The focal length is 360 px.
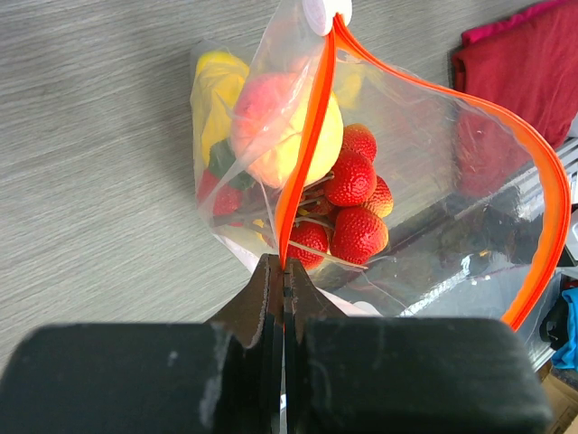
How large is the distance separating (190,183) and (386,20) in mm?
281

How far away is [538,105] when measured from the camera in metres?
0.522

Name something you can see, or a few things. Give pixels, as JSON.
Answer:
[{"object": "orange-red zipper", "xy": [302, 173]}]

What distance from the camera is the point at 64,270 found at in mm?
301

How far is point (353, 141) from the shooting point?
10.37 inches

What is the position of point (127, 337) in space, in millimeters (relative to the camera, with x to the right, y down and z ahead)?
(-15, 11, 33)

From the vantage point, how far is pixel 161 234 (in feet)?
1.095

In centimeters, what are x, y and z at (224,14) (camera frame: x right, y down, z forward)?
(-5.7, -17.9, 30.7)

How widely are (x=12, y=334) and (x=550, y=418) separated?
377 millimetres

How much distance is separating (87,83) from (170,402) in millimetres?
309

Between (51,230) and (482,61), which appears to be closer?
(51,230)

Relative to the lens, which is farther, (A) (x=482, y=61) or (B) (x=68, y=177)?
(A) (x=482, y=61)

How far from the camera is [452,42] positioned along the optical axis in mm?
449

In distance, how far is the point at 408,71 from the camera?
1.396 feet

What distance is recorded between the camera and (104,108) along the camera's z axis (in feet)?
0.928

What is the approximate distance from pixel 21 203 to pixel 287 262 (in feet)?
0.828

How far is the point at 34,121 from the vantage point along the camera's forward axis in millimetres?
263

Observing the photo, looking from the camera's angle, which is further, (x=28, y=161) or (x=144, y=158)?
(x=144, y=158)
